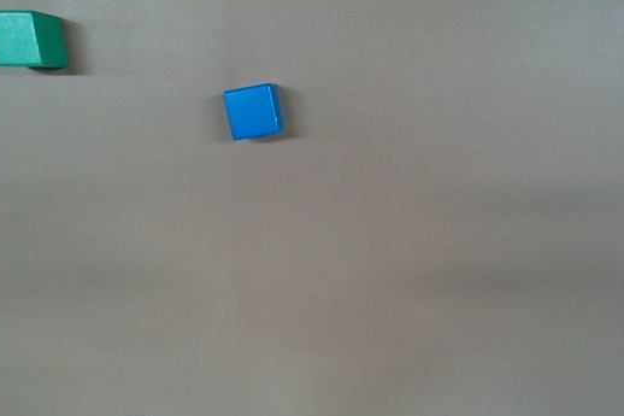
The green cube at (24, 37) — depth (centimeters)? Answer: 45.2 centimeters
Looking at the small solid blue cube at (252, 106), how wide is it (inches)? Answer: 2.1 inches
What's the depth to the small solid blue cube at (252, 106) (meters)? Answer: 0.474 meters
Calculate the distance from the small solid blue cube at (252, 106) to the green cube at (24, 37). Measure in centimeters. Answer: 23.0 centimeters
